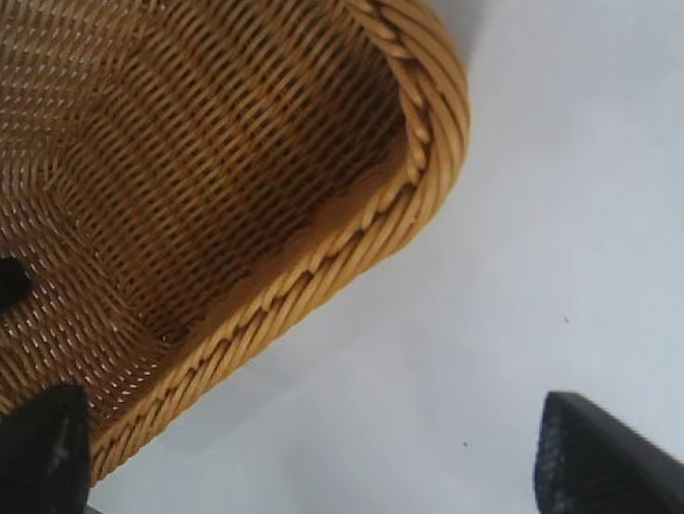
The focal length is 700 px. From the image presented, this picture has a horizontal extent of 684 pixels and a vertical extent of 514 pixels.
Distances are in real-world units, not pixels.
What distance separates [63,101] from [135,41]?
0.046 metres

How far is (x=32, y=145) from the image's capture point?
1.111 feet

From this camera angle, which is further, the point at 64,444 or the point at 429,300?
the point at 429,300

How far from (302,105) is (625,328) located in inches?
5.80

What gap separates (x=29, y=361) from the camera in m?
0.314

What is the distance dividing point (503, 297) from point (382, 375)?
0.065 meters

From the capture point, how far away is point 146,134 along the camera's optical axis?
0.328 metres

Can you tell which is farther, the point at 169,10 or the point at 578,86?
the point at 169,10

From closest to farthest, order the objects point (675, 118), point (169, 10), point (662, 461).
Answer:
point (662, 461) → point (675, 118) → point (169, 10)

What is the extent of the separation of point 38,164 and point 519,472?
0.266 metres

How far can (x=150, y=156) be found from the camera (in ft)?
1.081

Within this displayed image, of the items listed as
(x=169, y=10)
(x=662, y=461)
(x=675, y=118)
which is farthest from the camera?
(x=169, y=10)

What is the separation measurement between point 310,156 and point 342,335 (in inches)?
3.10

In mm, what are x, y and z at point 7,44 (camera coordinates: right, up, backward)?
(-136, 86, -282)

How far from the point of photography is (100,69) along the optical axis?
0.322 meters

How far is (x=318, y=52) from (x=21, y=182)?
173mm

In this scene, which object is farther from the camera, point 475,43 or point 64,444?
point 475,43

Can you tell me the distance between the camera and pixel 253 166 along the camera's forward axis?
0.992ft

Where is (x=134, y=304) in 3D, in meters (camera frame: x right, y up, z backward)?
(-0.105, -0.024, -0.350)

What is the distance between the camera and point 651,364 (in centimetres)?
24.6

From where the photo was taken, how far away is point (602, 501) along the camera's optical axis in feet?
0.331

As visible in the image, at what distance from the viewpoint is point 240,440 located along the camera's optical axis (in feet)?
1.141

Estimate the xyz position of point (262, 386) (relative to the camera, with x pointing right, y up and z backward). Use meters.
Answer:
(-0.038, -0.062, -0.334)
